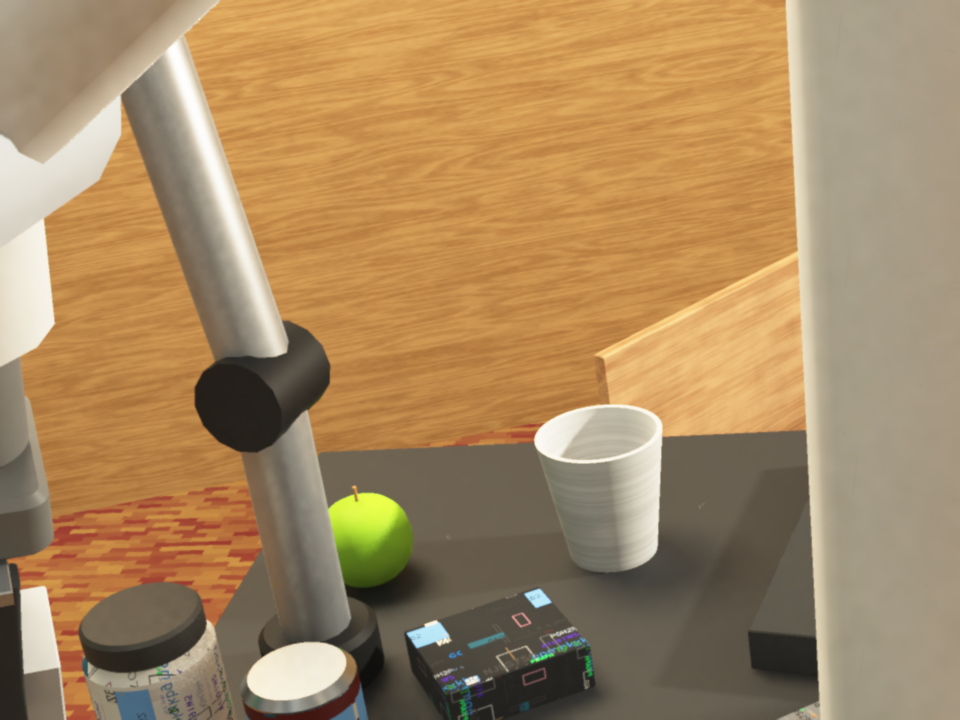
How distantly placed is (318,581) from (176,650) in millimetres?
177

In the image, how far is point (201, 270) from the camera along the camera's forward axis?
2.864 feet

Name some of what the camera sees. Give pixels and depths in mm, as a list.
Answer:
- cup (605, 490): 1014 mm

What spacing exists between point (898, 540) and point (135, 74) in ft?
0.837

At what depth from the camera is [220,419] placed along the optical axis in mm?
899

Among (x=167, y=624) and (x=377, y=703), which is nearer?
(x=167, y=624)

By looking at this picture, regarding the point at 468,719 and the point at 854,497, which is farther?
the point at 468,719

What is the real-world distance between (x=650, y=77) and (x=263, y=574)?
81.57 inches

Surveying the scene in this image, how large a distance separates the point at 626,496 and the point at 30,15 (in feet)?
2.063

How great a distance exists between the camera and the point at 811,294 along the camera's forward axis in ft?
1.518

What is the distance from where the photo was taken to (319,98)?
295.8cm

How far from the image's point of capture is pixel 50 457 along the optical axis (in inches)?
123.75

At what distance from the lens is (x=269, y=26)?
2.899 metres

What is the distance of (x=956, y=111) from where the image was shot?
1.364 ft

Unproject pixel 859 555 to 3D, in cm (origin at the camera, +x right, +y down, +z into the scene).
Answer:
(10.9, 5.6, 47.9)

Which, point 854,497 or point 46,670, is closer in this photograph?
point 854,497

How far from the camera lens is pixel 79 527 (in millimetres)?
3132

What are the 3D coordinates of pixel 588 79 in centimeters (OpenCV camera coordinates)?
(19.6, -50.6, 301.0)
